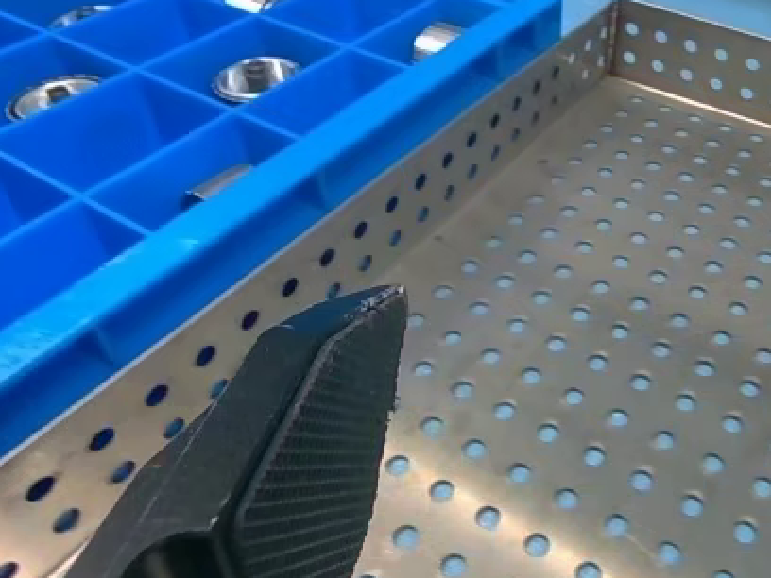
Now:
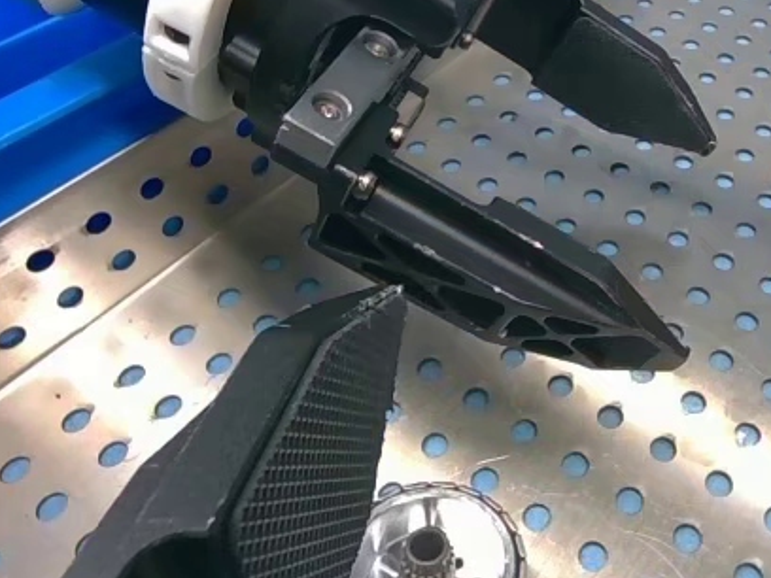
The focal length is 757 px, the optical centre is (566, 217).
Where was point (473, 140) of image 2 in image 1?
hidden
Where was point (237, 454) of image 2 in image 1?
on the gripper
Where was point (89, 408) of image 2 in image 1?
out of view
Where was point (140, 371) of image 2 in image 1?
out of view
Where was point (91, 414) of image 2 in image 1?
out of view
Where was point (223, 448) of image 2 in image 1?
on the gripper
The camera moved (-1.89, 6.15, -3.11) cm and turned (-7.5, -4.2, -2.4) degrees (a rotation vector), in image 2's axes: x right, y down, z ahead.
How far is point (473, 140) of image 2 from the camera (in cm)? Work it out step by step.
Match in image 1: hidden, so can't triangulate
Depth by eye ~ 26.7 cm
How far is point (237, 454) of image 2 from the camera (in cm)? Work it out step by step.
Match in image 1: it moves with the camera, so can't triangulate
Depth by eye ~ 6.2 cm
